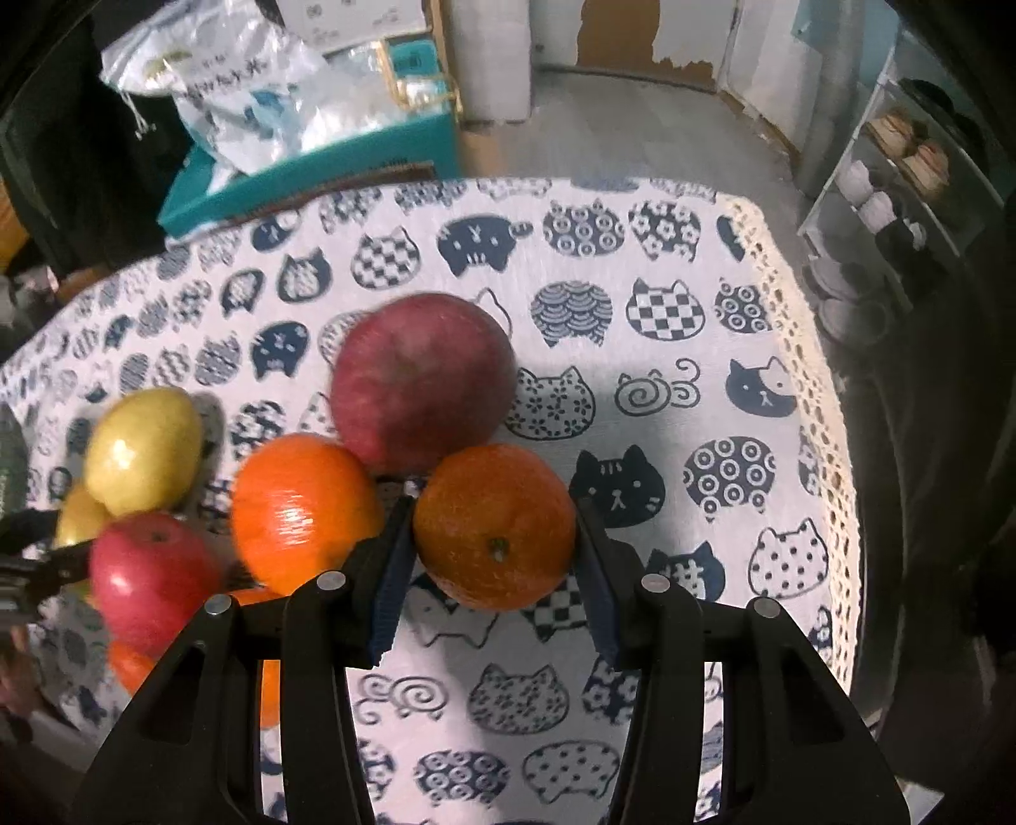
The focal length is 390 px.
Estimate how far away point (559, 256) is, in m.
0.185
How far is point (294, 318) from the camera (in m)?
0.200
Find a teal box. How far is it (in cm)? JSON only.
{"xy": [425, 138], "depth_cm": 30.3}
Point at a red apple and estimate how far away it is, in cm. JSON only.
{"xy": [425, 374], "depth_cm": 12.3}
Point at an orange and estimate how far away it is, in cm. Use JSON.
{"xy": [495, 516], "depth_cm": 8.8}
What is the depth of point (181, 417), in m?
0.156
